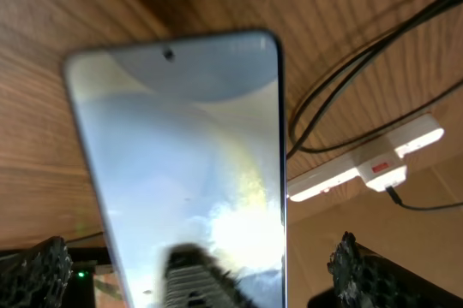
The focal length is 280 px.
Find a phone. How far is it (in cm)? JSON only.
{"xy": [177, 99], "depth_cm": 9.1}
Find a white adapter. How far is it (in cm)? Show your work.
Position in the image: (372, 162)
Edge pixels: (358, 147), (379, 191)
Apparent size = √((379 − 358)² + (191 − 147)²) = 49 px
Real size ≈ 6.5 cm
Distance from the camera = focal length × real size / apparent size = 280 × 6.5 / 49 = 37.1 cm
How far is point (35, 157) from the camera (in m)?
0.195
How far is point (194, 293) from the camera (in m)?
0.117
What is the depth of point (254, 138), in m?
0.096
